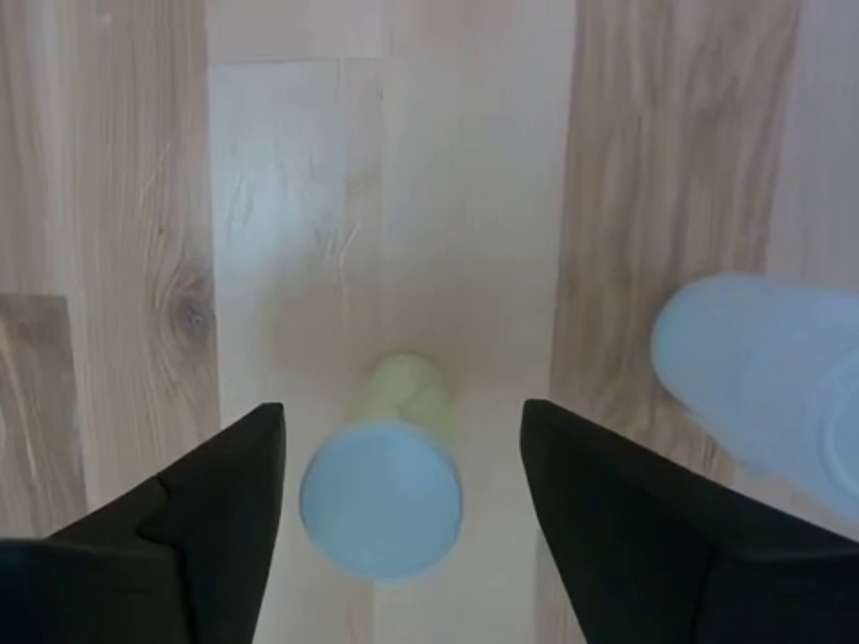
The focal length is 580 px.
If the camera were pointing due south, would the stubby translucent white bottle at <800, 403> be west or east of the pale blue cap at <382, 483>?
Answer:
west
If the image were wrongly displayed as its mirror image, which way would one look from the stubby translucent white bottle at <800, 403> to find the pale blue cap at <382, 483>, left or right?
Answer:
right
